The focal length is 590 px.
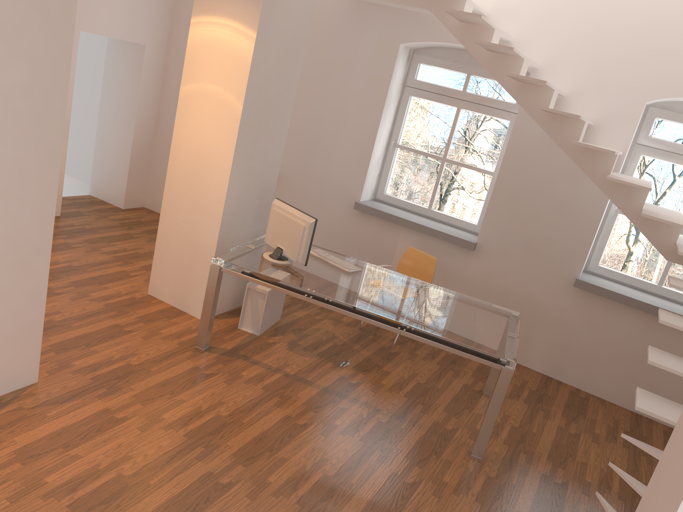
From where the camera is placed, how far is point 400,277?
194 inches

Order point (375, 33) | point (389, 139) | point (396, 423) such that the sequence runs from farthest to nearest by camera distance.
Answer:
point (389, 139) → point (375, 33) → point (396, 423)

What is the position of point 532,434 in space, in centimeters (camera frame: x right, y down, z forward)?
(146, 136, 451)

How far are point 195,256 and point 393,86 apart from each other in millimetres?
2681

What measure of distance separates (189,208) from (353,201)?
200 centimetres

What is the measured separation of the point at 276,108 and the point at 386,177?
191 centimetres

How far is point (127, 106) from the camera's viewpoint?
7103 millimetres

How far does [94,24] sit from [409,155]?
416 cm

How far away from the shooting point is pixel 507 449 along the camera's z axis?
13.8 feet

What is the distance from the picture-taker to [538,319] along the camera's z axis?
560cm

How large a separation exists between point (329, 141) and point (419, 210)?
3.97ft

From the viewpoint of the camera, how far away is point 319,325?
548 centimetres

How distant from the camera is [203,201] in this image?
15.7ft

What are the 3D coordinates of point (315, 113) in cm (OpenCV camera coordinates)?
(-28, -153, 635)

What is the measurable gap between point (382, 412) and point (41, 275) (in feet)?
7.98

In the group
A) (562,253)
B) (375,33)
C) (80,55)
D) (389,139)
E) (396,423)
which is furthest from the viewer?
(80,55)

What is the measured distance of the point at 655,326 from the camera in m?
5.15

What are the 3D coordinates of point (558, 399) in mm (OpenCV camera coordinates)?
(1908, 1263, 5199)

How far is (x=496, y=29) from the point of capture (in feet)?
15.7

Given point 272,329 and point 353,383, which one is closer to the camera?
point 353,383

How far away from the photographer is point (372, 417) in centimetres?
419

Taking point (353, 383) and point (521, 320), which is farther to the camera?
point (521, 320)

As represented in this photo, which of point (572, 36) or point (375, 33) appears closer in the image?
point (572, 36)
